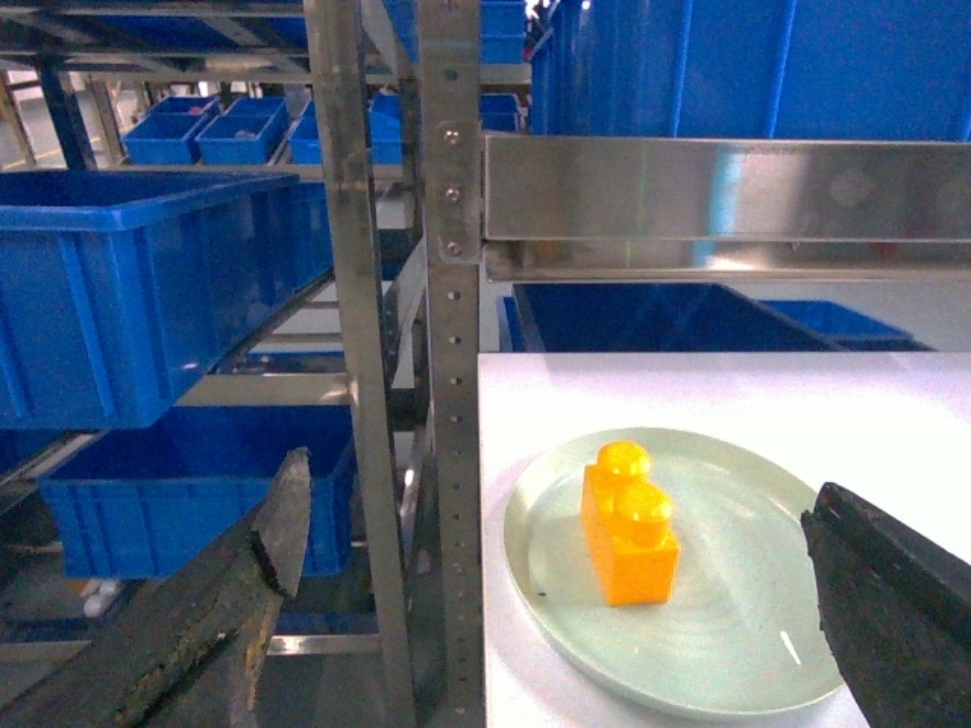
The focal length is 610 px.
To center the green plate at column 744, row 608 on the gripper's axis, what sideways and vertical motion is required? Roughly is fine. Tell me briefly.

You'd move 4 inches right and 7 inches down.

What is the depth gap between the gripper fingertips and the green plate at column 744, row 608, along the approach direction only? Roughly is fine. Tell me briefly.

Around 5 inches forward.

